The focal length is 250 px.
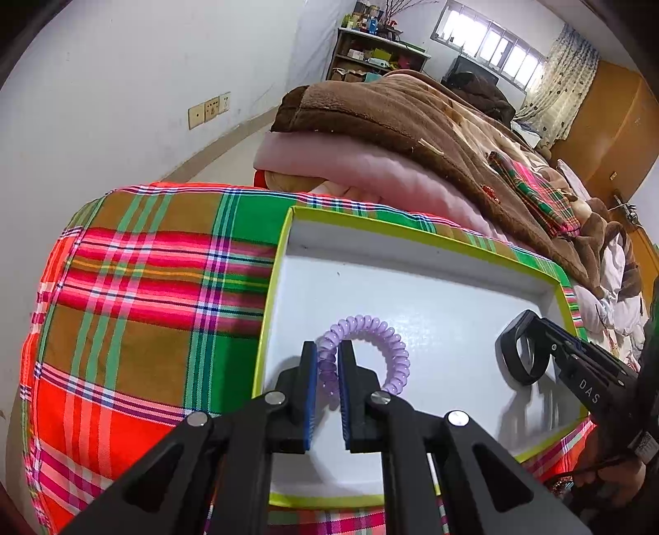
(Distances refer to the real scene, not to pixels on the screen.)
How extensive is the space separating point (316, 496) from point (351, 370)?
0.237 feet

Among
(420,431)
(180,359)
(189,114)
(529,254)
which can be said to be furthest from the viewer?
(189,114)

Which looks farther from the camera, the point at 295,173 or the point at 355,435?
the point at 295,173

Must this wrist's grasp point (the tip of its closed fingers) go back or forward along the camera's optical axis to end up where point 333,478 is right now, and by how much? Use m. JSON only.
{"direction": "back", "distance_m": 0.031}

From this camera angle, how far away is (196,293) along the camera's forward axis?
13.6cm

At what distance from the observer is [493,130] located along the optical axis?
70.7cm

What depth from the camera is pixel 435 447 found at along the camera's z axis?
60mm

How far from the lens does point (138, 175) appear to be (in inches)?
24.26

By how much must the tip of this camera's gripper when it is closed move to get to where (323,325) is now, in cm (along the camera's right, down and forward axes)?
(-0.1, -1.1, 1.4)

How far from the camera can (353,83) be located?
1.079 ft

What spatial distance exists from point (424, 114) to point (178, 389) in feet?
1.734

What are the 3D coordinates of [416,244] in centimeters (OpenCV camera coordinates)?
(6.2, -2.7, 16.5)

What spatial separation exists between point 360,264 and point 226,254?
0.293 ft

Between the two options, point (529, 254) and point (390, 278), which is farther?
point (529, 254)

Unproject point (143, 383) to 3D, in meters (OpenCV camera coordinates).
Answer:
(-0.096, 0.053, 0.101)

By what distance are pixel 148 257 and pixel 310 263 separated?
0.364 feet

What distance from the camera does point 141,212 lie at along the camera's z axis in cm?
15.3

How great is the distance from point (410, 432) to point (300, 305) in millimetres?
101

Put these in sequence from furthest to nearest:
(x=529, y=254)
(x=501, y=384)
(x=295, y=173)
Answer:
(x=295, y=173) → (x=529, y=254) → (x=501, y=384)

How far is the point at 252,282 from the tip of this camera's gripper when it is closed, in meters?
0.059

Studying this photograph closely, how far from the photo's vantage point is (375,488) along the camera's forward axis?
9.9cm

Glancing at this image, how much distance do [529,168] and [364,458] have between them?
1065 mm

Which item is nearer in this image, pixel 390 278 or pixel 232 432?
pixel 232 432

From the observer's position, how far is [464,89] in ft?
4.432

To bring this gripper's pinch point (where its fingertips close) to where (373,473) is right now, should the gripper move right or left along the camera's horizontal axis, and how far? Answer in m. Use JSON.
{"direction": "right", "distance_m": 0.025}

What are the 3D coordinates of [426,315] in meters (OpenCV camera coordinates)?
(0.069, 0.022, 0.163)

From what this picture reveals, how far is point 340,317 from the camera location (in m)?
0.149
